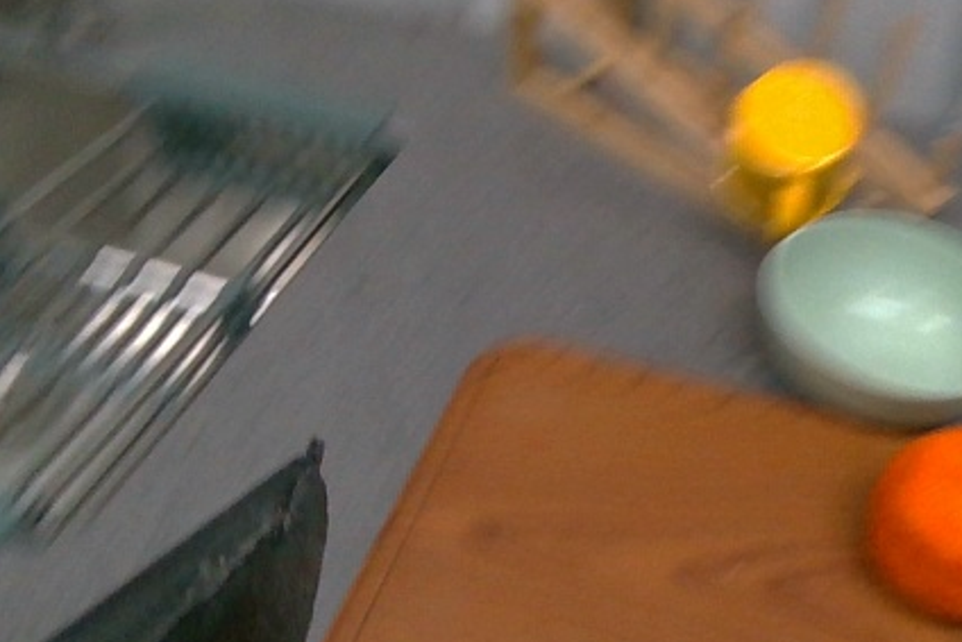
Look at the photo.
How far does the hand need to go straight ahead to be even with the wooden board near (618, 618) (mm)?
192 millimetres forward.

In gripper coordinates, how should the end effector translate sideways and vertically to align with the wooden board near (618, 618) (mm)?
8 millimetres left; 232 millimetres down.

